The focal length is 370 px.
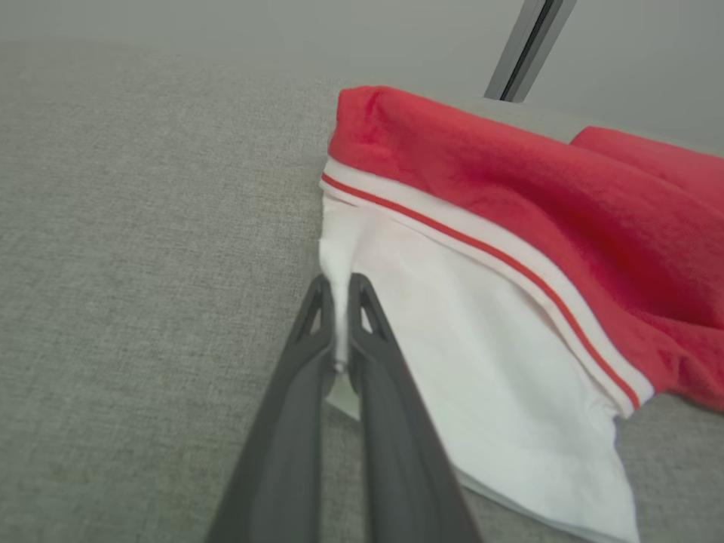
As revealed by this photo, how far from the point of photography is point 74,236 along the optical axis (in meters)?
0.150

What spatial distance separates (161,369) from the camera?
0.122 meters

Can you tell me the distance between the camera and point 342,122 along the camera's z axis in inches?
6.70

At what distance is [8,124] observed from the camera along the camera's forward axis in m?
0.197

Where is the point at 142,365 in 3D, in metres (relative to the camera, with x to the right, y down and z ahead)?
(-0.074, 0.032, 0.122)

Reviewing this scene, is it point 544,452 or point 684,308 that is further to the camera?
point 684,308

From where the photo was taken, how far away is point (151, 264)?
147 mm

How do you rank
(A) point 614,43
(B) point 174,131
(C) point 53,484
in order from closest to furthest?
(C) point 53,484 → (B) point 174,131 → (A) point 614,43

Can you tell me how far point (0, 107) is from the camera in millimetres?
209

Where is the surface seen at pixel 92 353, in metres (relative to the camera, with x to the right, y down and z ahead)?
(-0.092, 0.028, 0.122)

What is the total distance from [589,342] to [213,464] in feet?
0.450

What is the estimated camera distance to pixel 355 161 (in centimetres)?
17.5

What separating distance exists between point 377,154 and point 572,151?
0.082 metres

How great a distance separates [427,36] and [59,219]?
1.810 feet

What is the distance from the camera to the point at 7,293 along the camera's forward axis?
130mm

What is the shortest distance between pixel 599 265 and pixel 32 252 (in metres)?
0.235

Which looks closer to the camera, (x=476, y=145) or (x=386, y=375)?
(x=386, y=375)

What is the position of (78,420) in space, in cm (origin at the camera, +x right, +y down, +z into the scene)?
(-8.8, 4.6, 10.9)

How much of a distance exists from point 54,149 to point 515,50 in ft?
1.982

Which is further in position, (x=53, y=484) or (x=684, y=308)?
(x=684, y=308)

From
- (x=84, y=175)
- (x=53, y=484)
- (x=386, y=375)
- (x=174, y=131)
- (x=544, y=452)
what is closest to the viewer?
(x=386, y=375)

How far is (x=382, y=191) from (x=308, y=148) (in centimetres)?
6.9

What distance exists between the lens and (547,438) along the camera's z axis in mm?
124
